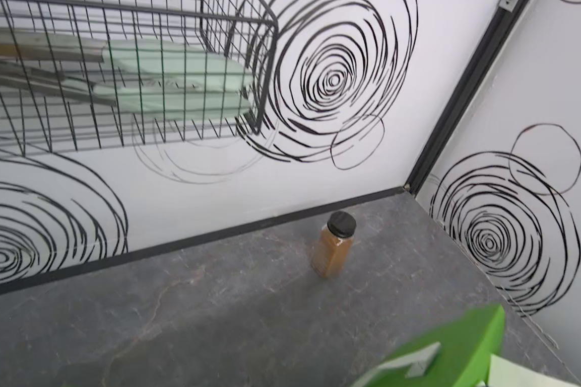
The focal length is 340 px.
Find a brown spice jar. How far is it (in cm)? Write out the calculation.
Position in the image: (331, 250)
Endpoints: (321, 276), (346, 213)
Apparent span = sqrt((346 - 321)^2 + (276 - 213)^2) = 68 px
Real span ≈ 11.1 cm
Depth = focal length * real span / apparent span = 340 * 11.1 / 68 = 55.5 cm
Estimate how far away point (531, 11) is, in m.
0.572
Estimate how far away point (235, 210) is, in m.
0.592
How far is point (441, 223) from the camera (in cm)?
80.2
